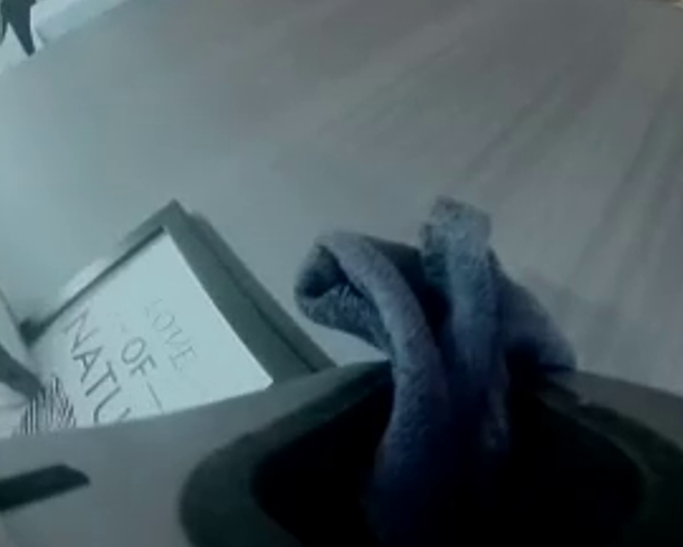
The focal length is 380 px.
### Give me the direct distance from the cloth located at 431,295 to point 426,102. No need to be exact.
~21 cm

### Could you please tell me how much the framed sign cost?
Sorry, the photo can't show that.

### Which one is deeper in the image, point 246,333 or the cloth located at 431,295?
Point 246,333

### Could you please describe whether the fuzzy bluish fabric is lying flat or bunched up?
It is bunched up and bent into loops rather than lying flat.

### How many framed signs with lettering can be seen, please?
One.

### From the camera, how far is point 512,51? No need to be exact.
~27 cm

